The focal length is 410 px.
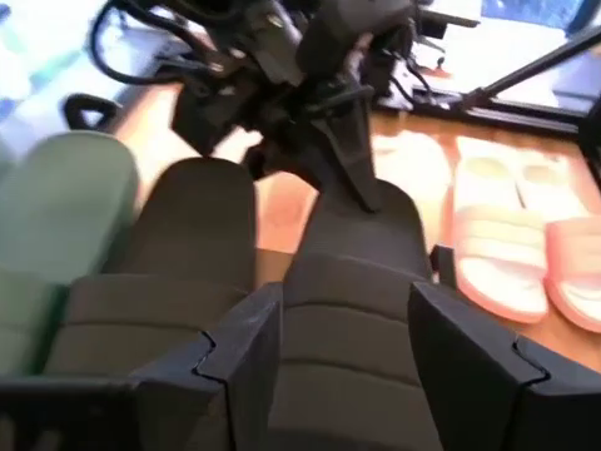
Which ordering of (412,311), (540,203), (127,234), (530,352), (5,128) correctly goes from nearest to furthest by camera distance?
1. (530,352)
2. (412,311)
3. (127,234)
4. (540,203)
5. (5,128)

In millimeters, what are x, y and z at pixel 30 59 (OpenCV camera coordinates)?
(-1469, -903, 2240)

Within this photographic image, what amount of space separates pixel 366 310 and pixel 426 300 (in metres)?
0.088

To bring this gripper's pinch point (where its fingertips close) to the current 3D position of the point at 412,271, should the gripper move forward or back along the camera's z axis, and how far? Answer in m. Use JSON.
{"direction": "forward", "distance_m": 0.117}

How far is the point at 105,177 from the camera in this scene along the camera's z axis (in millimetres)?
247

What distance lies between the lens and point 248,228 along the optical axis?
228 millimetres

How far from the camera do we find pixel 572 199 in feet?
1.697

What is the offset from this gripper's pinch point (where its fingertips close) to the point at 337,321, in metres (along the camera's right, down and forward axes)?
(0.003, 0.021, 0.063)

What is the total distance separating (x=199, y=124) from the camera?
0.808ft

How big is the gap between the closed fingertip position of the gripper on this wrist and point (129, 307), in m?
0.098

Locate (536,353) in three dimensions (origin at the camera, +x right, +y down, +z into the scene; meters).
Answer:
(0.039, 0.021, 0.066)

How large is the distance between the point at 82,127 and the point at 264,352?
0.608 m

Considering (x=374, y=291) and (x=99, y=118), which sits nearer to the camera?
(x=374, y=291)

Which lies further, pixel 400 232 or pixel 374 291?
pixel 400 232

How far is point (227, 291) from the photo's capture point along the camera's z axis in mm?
175

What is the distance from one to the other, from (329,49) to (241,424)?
0.191 meters

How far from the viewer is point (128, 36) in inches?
97.58

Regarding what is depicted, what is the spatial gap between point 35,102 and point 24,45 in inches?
24.71

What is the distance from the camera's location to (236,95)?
0.243 metres

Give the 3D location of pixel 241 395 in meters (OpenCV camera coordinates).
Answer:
(-0.009, 0.027, 0.064)

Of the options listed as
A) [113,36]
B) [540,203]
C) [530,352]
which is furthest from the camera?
[113,36]

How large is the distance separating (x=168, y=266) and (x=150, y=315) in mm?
41

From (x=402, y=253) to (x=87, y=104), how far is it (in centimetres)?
51.5

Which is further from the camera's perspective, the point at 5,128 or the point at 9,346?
the point at 5,128

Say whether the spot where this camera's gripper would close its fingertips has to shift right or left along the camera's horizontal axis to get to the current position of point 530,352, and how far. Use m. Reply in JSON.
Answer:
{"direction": "right", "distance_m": 0.025}

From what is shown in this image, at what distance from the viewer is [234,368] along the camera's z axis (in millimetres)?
61

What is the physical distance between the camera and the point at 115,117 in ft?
1.901
